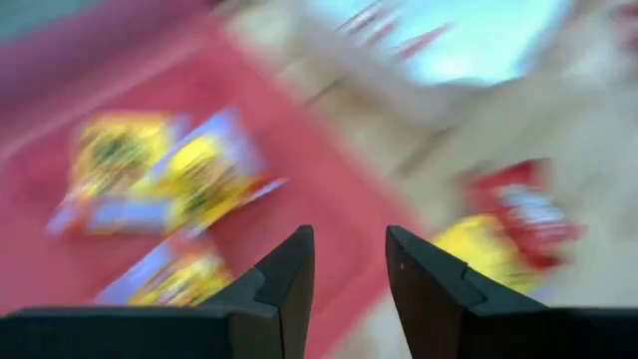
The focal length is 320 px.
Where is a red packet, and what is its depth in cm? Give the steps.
Position in the image: (508, 194)
Edges: (502, 171), (549, 267)
Span in pixels = √((549 - 502)² + (267 - 171)²) = 107 px
True span ≈ 7.9 cm
Depth = focal length × true span / span in pixels = 320 × 7.9 / 107 = 23.6 cm
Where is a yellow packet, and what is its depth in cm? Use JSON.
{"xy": [469, 240], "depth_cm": 23.5}
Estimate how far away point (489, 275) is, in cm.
22.3
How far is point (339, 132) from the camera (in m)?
0.27
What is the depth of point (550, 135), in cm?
29.7
